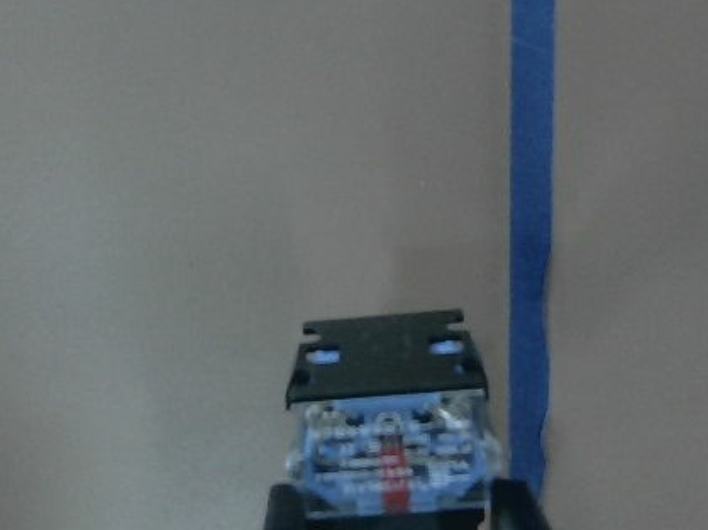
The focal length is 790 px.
The actual distance between the contact block @ (388,458) and the point at (241,507) is close to 0.092 m.
The point at (221,266) lies at a distance from the point at (163,77) of about 0.049 m.
The camera is separated from the contact block @ (388,458) by 0.136 m.
The point at (607,518) is at a depth of 0.203 m.
